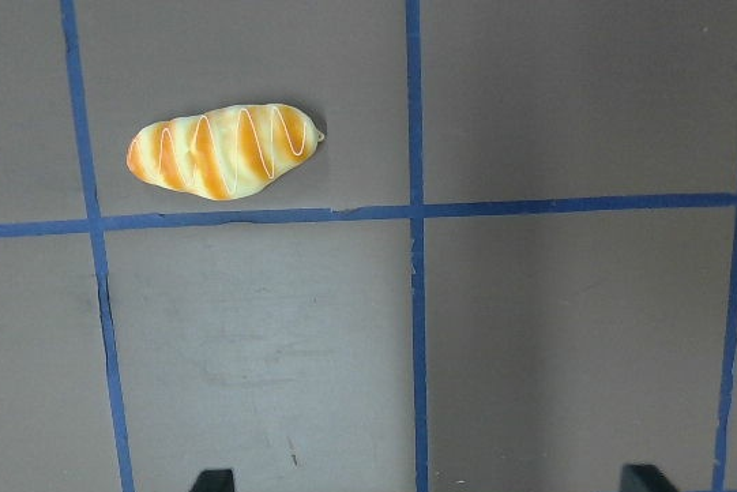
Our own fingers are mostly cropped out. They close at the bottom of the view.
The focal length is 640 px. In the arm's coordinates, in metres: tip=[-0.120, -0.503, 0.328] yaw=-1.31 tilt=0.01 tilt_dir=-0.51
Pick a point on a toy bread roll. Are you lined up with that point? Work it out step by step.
Toy bread roll: pixel (228, 153)
Going straight down, the gripper lands at: (404, 290)
Error right in the image: about -0.118 m
Error up in the image: about 0.100 m
Image right, in the arm's axes = (cos(yaw), sin(yaw)) = (cos(-1.31), sin(-1.31)) = (0.258, -0.966)
Image up, in the arm's axes = (-sin(yaw), cos(yaw)) = (0.966, 0.258)
Move = error right * image right + error up * image up = -0.118 * (0.258, -0.966) + 0.100 * (0.966, 0.258) = (0.066, 0.140) m
New position = tip + move = (-0.120, -0.503) + (0.066, 0.140) = (-0.054, -0.363) m
Length of the move = sqrt(0.066^2 + 0.140^2) = 0.155 m
Lined up (within 0.02 m)? 0.155 >= 0.02, so no
